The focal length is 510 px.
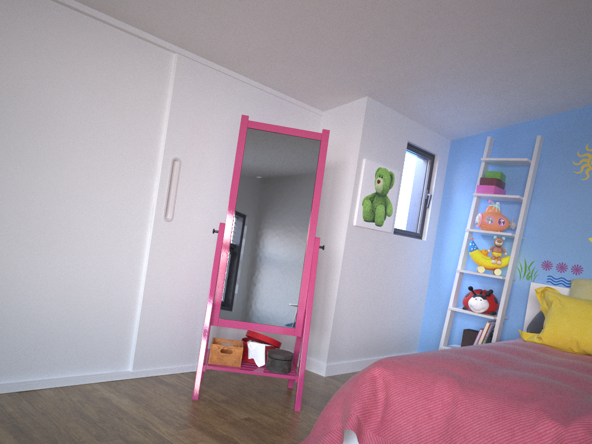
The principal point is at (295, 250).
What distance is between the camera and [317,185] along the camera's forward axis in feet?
9.17

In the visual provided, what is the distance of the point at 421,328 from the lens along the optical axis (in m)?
4.24

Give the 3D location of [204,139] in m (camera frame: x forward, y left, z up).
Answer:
(2.87, 0.51, 0.62)

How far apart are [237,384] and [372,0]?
209cm

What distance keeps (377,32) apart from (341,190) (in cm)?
109

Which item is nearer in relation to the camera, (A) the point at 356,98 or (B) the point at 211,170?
(B) the point at 211,170

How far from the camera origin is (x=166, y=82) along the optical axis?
8.78 ft

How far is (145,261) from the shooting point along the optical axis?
8.92 ft

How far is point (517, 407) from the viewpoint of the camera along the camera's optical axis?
5.69 ft

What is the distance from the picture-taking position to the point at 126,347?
270 cm

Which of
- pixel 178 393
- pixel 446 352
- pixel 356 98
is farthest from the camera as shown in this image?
pixel 356 98

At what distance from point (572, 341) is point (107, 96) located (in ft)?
9.08

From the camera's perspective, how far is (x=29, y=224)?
7.46ft

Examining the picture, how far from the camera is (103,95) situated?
244 cm

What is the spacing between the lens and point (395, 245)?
3792 mm

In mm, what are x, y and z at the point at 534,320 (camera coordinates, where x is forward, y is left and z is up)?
(3318, -1546, -456)

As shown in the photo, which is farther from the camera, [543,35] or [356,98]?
[356,98]

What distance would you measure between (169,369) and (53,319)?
2.37 ft

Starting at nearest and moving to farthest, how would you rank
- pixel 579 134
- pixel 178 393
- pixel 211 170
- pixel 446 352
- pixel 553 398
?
pixel 553 398
pixel 446 352
pixel 178 393
pixel 211 170
pixel 579 134

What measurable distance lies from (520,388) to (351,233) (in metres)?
1.69

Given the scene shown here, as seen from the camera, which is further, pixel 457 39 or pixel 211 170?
pixel 211 170

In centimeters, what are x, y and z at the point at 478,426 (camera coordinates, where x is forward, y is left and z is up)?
(172, -61, -60)

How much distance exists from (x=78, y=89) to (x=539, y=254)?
3.14 meters
